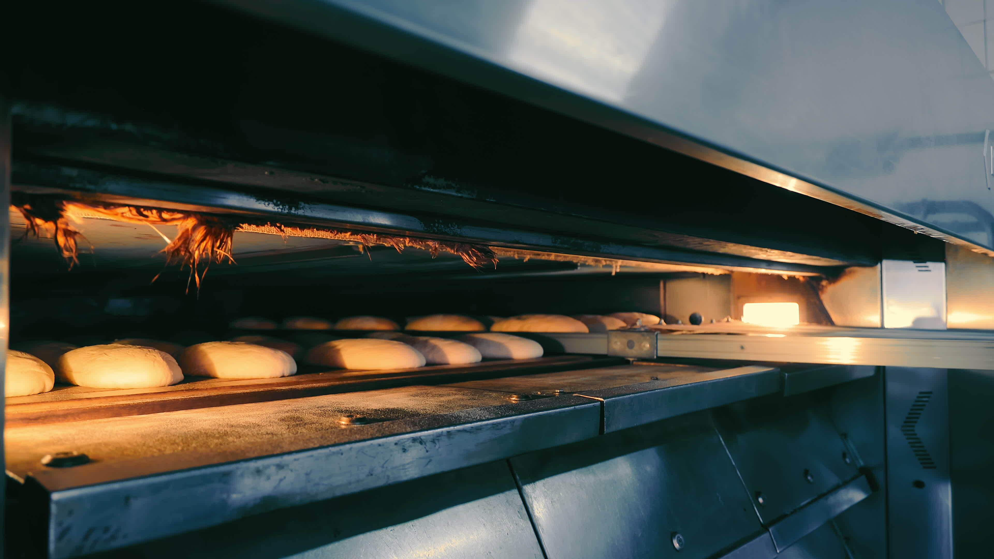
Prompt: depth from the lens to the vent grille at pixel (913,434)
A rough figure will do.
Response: Roughly 173 cm.

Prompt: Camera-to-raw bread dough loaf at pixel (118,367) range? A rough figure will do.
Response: Roughly 103 cm.

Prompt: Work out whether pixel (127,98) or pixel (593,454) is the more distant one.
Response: Pixel (593,454).

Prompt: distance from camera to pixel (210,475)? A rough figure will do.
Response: Roughly 55 cm.

